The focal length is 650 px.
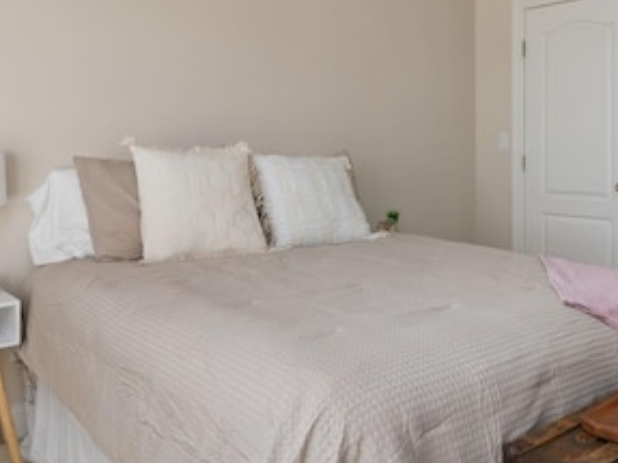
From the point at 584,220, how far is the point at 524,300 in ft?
7.48

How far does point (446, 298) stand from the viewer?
5.88ft

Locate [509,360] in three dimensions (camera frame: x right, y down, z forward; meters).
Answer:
(0.45, 0.28, 1.43)

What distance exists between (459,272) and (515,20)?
2516 mm

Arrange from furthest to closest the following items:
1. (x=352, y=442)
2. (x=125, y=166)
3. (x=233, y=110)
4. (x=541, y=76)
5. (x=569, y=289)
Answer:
(x=541, y=76)
(x=233, y=110)
(x=125, y=166)
(x=569, y=289)
(x=352, y=442)

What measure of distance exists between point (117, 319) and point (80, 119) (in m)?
1.22

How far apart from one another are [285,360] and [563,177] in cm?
298

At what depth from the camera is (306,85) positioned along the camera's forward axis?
3.48m

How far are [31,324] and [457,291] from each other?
60.7 inches

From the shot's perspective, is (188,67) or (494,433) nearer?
(494,433)

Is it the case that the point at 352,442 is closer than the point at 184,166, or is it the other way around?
the point at 352,442

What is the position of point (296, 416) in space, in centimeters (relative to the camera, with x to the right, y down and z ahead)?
(-1, 33, 124)

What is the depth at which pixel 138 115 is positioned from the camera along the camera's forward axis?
297 cm

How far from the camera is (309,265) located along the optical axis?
7.77ft

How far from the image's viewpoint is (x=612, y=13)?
11.2ft

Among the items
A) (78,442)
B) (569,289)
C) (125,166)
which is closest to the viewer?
(569,289)

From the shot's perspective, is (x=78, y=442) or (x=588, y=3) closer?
(x=78, y=442)

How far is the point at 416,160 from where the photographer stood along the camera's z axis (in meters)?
4.01

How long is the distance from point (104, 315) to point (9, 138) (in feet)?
3.49

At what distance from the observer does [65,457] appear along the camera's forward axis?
7.89 ft

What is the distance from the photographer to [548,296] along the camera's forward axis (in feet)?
5.84

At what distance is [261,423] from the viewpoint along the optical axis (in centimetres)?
129

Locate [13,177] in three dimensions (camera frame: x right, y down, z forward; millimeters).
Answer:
(-1119, -226, 2703)
